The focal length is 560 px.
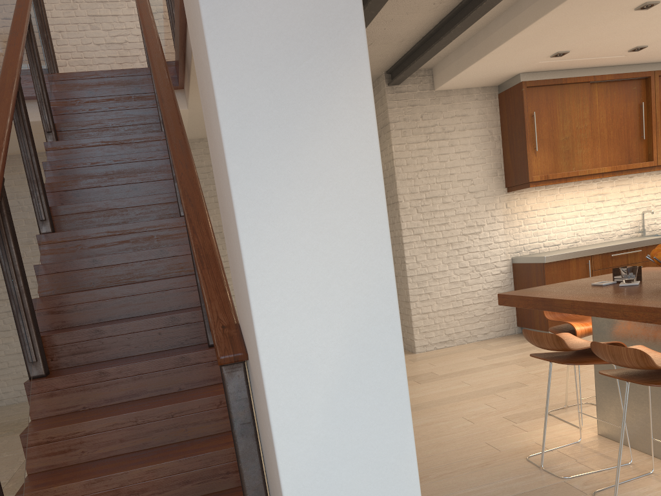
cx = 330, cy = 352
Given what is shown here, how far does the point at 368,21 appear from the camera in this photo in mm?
4097

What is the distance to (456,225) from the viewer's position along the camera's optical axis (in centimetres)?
635

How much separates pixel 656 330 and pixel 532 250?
4009 mm

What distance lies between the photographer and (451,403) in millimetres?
4450

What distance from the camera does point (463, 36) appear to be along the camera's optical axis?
5150mm

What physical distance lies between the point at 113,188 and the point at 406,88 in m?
3.46

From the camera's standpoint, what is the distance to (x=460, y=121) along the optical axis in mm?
6191

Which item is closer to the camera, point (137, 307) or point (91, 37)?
point (137, 307)

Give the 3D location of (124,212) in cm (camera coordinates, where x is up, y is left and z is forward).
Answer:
(97, 142, 387)

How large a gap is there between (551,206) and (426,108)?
75.2 inches

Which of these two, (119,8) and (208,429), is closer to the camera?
(208,429)

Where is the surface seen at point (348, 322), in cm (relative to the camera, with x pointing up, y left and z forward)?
(9, -6, 169)

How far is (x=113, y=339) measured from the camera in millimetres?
3034

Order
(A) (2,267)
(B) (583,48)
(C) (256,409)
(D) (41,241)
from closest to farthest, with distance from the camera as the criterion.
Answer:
1. (C) (256,409)
2. (A) (2,267)
3. (D) (41,241)
4. (B) (583,48)

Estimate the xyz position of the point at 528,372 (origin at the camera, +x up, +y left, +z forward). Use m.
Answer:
(-0.17, -1.78, 5.03)

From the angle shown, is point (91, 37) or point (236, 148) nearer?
point (236, 148)

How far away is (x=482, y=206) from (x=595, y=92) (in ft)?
5.48

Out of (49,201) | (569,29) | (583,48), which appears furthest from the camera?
(583,48)

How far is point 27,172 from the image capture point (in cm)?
341

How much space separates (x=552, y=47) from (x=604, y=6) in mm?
869

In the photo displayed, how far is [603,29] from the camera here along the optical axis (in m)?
4.78

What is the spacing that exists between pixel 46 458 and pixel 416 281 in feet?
15.0

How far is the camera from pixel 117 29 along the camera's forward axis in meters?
6.56
